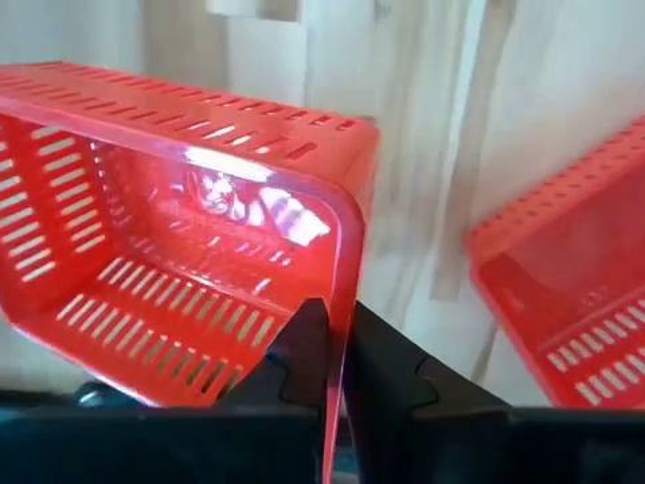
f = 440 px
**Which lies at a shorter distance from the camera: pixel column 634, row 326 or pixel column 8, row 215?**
Pixel column 8, row 215

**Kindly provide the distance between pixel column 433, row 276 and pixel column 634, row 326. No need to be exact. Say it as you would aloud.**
Twelve centimetres

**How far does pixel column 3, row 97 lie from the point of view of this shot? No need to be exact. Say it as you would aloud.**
Ten centimetres

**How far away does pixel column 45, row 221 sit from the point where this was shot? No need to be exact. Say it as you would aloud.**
Sixteen centimetres

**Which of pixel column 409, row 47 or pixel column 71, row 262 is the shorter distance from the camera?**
Pixel column 71, row 262

